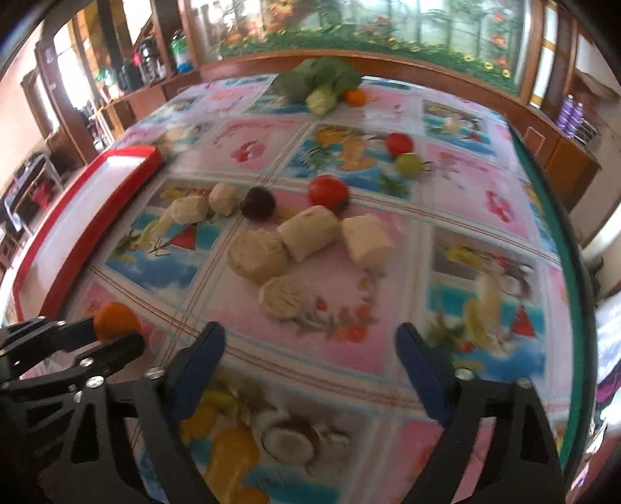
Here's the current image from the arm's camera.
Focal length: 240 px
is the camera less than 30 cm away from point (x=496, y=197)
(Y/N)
Y
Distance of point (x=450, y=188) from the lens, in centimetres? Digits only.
20.3
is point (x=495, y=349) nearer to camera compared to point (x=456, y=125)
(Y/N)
Y
